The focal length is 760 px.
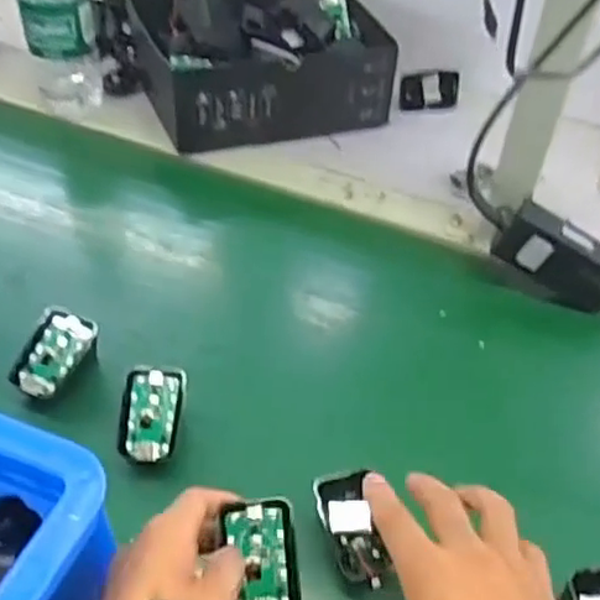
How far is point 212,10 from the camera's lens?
843 mm

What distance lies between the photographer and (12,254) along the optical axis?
2.462ft

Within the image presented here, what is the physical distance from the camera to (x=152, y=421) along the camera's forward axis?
1.784 ft

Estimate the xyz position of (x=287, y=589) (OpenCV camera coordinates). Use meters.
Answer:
(-0.007, 0.161, 0.409)

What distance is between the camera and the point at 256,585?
40.8 centimetres

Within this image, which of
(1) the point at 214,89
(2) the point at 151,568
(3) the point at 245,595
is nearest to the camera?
(2) the point at 151,568

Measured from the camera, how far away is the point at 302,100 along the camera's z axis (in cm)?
81.4

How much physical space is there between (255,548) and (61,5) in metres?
0.59

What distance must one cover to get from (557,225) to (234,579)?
423 millimetres

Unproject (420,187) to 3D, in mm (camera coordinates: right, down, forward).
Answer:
(122, -112, 787)

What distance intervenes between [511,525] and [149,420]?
269 millimetres

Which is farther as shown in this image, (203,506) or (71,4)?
(71,4)

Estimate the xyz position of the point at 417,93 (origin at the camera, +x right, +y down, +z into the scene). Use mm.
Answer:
(137, -237, 912)

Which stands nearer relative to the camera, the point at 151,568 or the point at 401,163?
the point at 151,568

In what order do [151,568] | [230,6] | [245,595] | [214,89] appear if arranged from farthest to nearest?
[230,6] > [214,89] > [245,595] > [151,568]

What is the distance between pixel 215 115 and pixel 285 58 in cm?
8.8

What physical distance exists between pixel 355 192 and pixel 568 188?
0.23 m

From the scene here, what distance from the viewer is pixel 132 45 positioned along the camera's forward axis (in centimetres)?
90.3

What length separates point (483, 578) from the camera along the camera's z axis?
0.35 meters

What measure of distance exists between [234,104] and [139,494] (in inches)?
16.45

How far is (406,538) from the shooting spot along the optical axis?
0.38 m

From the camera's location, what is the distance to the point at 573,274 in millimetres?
645

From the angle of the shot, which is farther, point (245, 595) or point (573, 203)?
point (573, 203)
